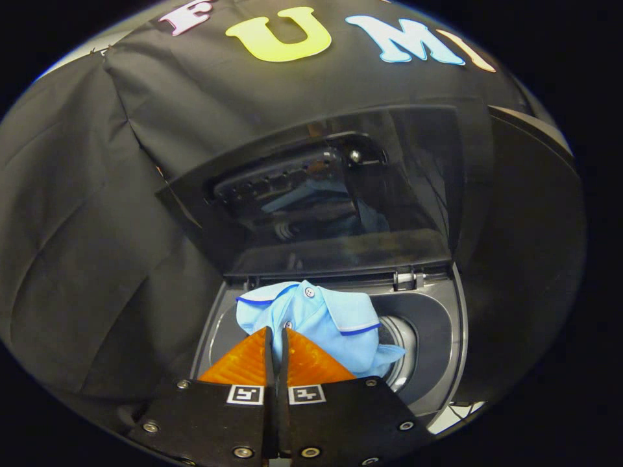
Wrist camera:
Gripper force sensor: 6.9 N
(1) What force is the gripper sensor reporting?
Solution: 6.9 N
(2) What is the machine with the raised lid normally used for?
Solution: Washing clothes
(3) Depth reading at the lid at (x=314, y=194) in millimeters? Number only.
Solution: 226
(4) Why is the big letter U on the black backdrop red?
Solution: The letter U is actually yellow, not red.
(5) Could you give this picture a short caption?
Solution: Gripper holding clothing over an open washer
